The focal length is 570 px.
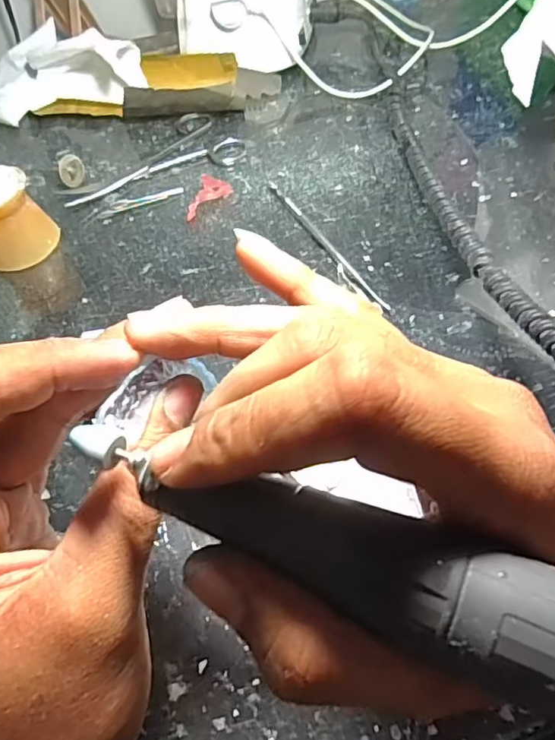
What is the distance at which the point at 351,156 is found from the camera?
0.41 m

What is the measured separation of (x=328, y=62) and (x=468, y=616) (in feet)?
1.62

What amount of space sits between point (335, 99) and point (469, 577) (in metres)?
0.43

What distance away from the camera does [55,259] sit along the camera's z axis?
368 millimetres

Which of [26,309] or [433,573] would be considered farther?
[26,309]

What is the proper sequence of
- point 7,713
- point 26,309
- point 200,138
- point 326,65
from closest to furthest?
point 7,713 → point 26,309 → point 200,138 → point 326,65

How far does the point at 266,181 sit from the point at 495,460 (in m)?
0.33

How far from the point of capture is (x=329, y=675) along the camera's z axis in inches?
4.37

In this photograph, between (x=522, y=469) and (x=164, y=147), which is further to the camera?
(x=164, y=147)

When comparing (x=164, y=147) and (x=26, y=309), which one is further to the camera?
(x=164, y=147)

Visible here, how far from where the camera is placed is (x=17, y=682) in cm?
13.2

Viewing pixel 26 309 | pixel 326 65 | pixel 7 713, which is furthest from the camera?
pixel 326 65

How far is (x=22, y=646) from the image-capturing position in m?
0.13

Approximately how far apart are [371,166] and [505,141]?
101 millimetres

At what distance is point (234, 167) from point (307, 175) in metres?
0.05

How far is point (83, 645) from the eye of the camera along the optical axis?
0.14 m

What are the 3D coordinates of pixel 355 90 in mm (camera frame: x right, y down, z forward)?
(63, -226, 454)

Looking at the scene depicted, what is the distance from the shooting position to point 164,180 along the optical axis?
0.41 m

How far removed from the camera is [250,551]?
0.12m

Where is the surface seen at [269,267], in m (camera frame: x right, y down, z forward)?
(-0.003, -0.032, 0.175)

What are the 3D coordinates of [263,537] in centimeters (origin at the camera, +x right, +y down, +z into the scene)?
(-0.3, 3.6, 12.2)

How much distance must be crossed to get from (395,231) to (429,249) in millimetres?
27

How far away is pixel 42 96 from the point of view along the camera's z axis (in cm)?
46.0
